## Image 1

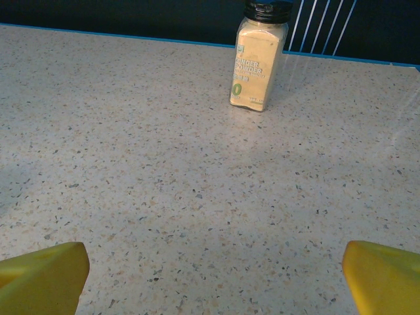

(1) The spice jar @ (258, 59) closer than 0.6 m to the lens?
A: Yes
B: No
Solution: A
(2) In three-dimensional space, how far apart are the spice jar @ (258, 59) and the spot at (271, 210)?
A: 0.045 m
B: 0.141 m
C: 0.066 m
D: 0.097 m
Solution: B
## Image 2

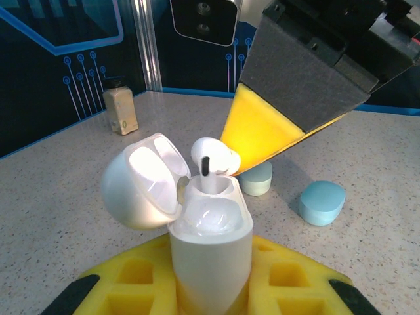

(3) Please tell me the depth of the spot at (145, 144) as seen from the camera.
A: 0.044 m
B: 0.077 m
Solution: B
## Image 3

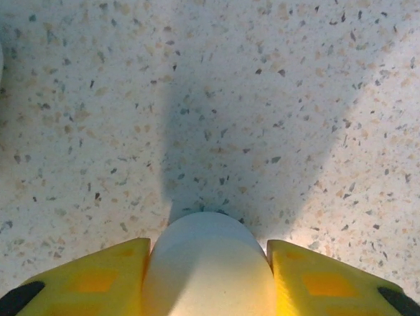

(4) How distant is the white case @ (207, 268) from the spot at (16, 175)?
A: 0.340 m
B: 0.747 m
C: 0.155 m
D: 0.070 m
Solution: D
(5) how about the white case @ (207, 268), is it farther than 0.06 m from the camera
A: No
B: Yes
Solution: B
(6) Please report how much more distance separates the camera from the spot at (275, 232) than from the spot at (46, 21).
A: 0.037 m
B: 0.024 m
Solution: B
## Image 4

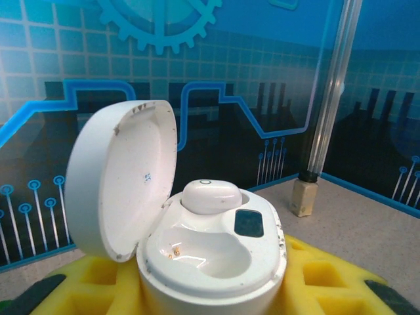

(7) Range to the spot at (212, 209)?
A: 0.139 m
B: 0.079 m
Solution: B
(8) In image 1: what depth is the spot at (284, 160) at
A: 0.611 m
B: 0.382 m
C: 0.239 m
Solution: C
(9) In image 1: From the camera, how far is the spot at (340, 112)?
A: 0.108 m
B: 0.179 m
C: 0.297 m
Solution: C
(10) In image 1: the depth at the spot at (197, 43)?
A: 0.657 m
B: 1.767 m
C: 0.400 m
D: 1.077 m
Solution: C
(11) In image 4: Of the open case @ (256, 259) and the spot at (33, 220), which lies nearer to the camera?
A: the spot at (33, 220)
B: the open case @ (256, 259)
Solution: B
